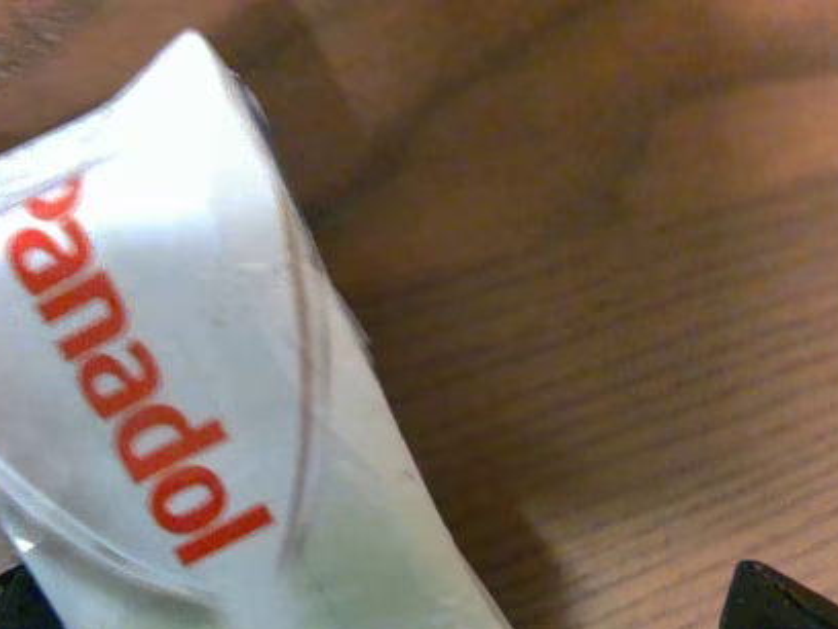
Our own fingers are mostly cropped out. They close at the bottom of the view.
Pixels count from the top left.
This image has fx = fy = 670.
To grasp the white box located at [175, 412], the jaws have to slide left.
